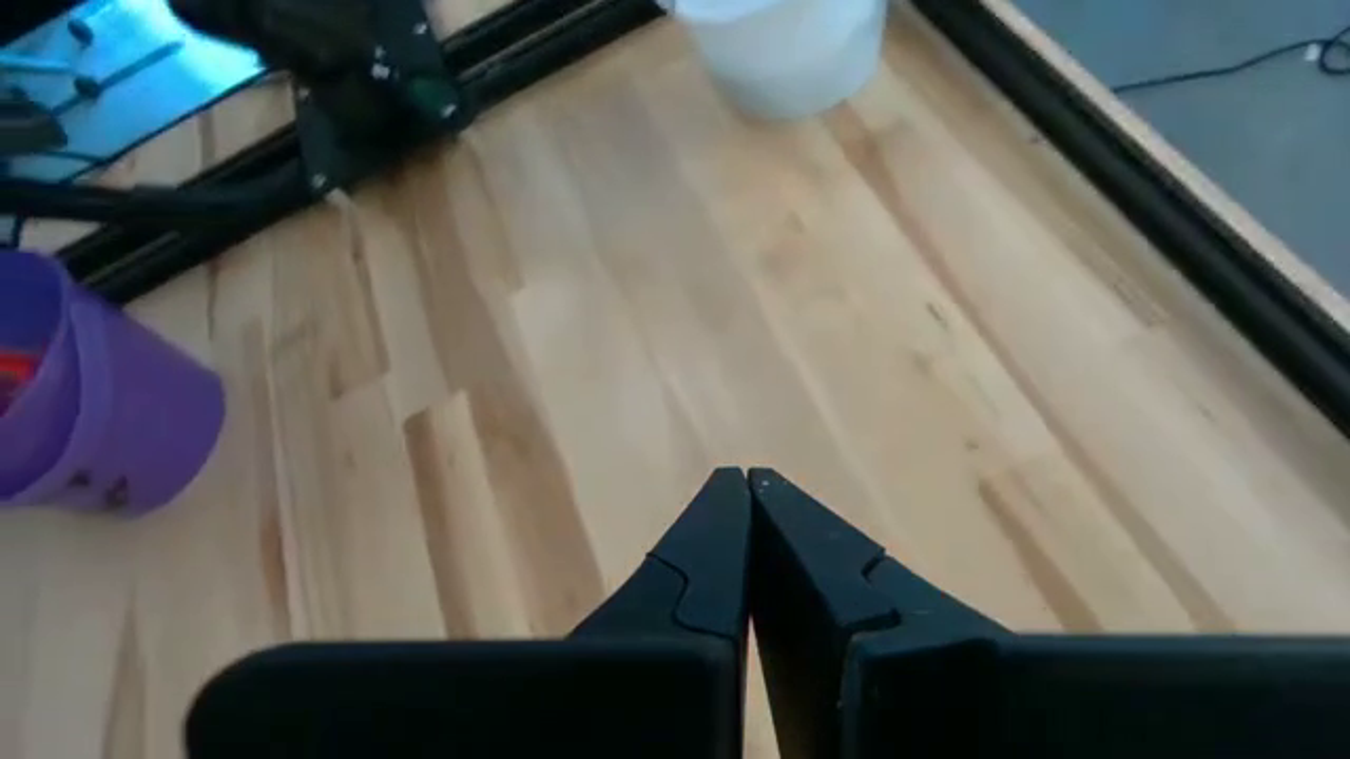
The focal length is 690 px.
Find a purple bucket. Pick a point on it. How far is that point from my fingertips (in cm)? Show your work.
Where the fingertips would meet: pixel (754, 497), depth ≈ 10.9 cm
Purple bucket: pixel (114, 418), depth ≈ 37.5 cm
Ahead = object depth - fingertip depth = 37.5 - 10.9 = 26.6 cm
Right of the fingertips ≈ -32.8 cm
Down from the fingertips ≈ 0.2 cm
Distance = √(ahead² + right² + down²) = √(26.6² + (-32.8)² + 0.2²) = 42.2 cm
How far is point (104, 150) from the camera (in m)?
0.628
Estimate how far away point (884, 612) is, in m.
0.062
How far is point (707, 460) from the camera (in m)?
0.352
